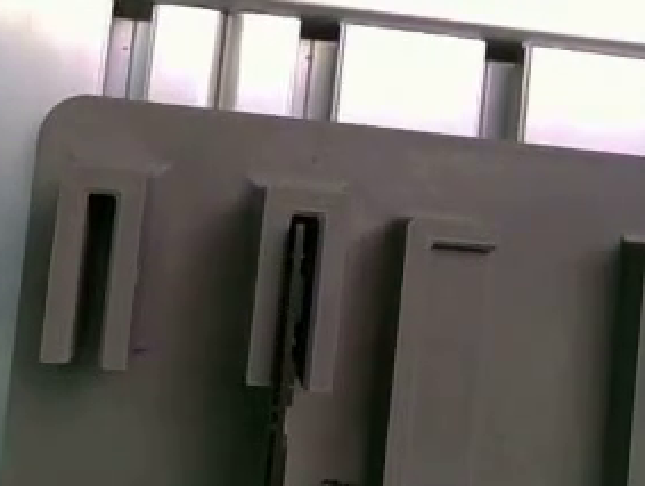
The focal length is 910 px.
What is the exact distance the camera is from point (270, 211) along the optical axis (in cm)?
16.3

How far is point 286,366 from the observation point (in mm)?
160

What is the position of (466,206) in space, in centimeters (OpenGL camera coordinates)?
(2.9, 0.8, -18.8)

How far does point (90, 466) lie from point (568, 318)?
10.0cm

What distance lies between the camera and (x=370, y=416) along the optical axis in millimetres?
187

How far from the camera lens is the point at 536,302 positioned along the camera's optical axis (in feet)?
0.627

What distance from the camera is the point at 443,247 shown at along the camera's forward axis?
0.179m

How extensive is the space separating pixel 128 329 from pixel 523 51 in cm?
10.3

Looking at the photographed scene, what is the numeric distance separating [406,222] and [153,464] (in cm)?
6.9

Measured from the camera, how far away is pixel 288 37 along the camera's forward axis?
18.9 cm

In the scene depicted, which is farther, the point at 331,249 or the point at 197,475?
the point at 197,475

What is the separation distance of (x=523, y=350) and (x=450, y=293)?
0.075 feet

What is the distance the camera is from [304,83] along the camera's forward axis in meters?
0.192

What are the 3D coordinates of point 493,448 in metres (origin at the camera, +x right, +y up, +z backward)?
(0.034, -0.041, -0.191)

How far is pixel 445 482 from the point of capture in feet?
0.593

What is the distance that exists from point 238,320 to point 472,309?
46mm

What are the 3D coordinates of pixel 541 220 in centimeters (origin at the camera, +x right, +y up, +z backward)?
(4.4, 0.5, -19.1)

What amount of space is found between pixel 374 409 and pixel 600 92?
0.082m

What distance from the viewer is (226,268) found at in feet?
0.596

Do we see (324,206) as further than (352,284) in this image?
No
